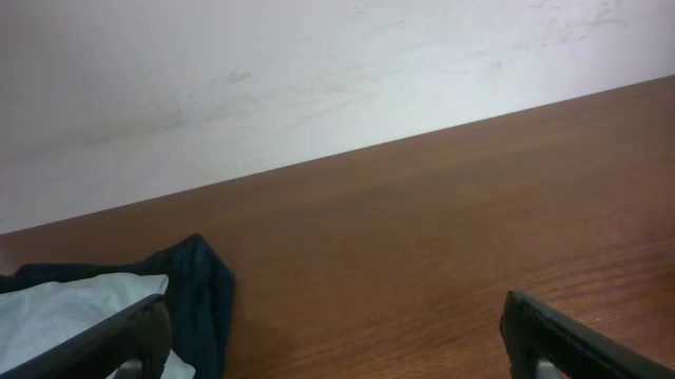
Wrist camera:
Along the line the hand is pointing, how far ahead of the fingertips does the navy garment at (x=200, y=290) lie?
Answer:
Approximately 18.3 cm
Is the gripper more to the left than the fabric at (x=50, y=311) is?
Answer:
No
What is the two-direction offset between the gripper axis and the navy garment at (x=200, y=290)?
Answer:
Left by 13.3 cm, down by 16.0 cm
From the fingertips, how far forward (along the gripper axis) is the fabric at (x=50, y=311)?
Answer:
Approximately 9.8 cm
